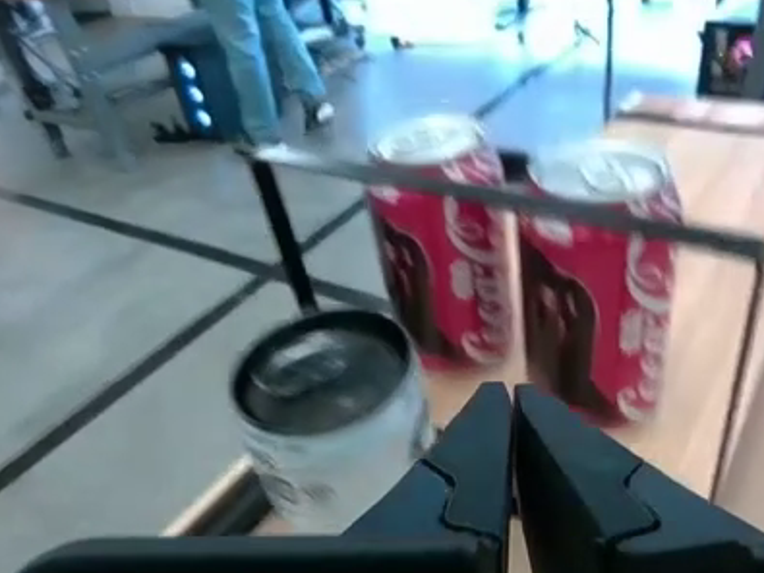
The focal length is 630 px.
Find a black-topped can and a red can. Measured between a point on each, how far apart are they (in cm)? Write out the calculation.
Black-topped can: pixel (325, 386), depth ≈ 17.9 cm
Red can: pixel (596, 273), depth ≈ 23.7 cm
Offset across the image ≈ 9.7 cm
Depth offset = 23.7 − 17.9 = 5.8 cm
Straight-line distance = √(offset across the image² + depth offset²) = √(9.7² + 5.8²) = 11.3 cm
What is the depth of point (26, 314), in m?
2.06
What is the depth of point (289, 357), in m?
0.19
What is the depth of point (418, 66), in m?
3.61
